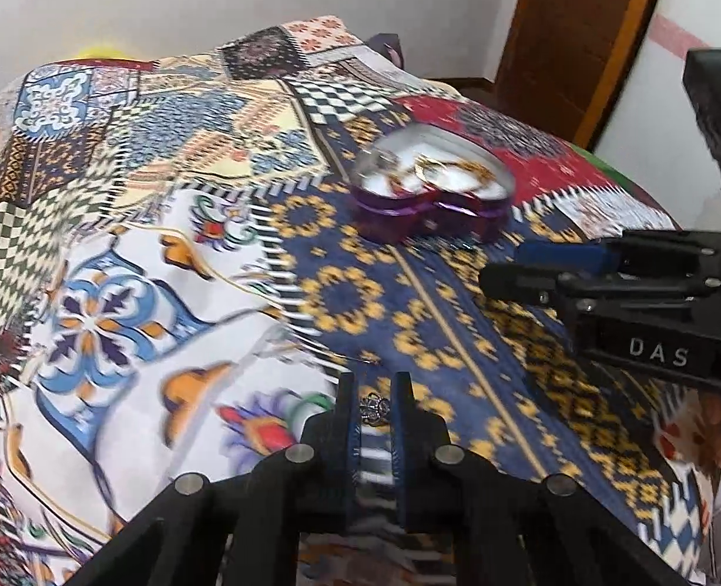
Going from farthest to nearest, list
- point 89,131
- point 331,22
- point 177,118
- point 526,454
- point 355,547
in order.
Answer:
point 331,22 > point 89,131 > point 177,118 > point 526,454 > point 355,547

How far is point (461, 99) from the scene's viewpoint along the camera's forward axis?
41.1 cm

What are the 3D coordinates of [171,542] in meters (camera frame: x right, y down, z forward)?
(-0.036, 0.047, 0.049)

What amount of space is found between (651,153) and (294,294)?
1.189m

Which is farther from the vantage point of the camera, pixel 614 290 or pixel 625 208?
pixel 625 208

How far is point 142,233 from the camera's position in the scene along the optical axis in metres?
0.185

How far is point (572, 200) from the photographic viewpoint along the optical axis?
0.227 meters

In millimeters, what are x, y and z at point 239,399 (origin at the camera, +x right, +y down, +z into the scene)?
(-42, 37, 117)

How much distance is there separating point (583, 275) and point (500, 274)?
0.045 meters

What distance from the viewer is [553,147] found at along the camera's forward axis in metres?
0.288

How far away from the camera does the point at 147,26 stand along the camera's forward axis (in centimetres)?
83.4

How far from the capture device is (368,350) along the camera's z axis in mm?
163

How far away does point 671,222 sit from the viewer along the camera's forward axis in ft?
0.730

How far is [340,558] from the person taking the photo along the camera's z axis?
0.088m

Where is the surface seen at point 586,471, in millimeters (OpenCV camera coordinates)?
(94, 75, 116)

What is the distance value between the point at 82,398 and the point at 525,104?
2.215 m

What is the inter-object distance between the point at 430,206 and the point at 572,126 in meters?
1.826

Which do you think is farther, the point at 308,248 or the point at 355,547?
the point at 308,248

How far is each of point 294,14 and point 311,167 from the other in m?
1.342

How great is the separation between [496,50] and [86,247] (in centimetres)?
231.8

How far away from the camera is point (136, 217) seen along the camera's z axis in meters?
0.201

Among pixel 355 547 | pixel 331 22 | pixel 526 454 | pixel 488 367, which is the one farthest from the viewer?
pixel 331 22
